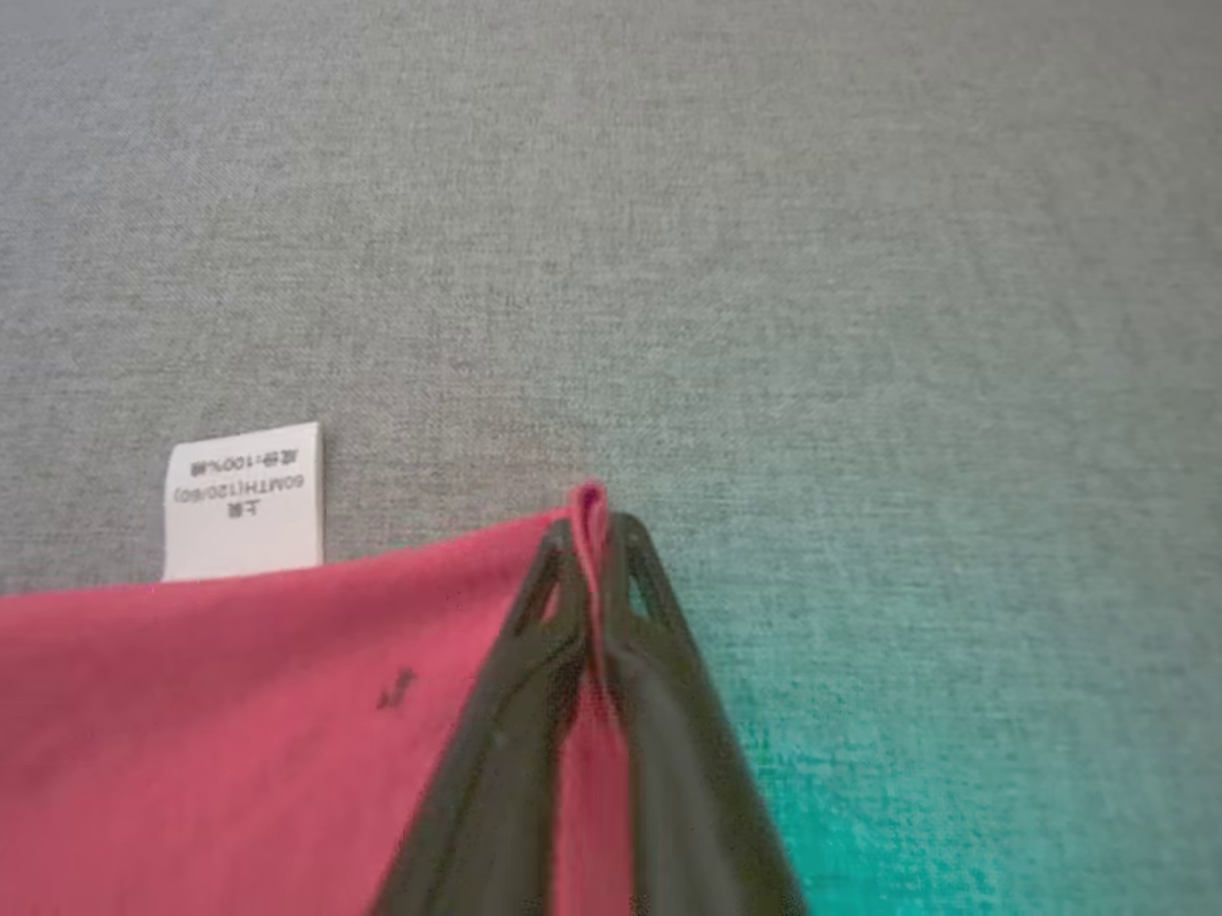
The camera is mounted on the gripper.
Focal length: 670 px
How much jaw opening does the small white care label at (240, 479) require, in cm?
2.7 cm.
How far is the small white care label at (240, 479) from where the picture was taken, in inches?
4.5 in.
